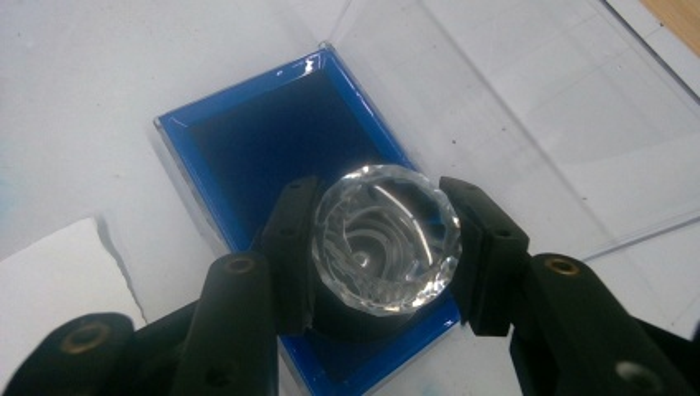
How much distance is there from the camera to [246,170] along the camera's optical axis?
5.81 inches

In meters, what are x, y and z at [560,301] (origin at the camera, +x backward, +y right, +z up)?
(-0.061, 0.036, -0.018)

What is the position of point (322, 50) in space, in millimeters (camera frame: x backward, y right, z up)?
(-169, -12, 70)

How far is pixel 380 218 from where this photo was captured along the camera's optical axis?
0.089 meters

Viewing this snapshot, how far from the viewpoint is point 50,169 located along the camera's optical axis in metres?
0.150

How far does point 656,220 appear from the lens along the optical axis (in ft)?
0.608

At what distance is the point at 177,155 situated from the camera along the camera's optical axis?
5.76 inches

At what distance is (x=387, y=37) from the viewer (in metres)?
0.199

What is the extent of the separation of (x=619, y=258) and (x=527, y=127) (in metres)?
0.079

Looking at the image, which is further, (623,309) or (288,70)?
(288,70)

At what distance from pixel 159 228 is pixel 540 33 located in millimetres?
236

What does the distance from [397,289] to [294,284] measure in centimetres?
2.3

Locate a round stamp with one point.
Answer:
(383, 240)

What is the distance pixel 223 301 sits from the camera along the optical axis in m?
0.063

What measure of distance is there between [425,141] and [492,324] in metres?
0.116

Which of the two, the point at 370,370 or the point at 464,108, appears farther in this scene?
the point at 464,108

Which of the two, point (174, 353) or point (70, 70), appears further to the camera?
point (70, 70)

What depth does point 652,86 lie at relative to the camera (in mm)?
216
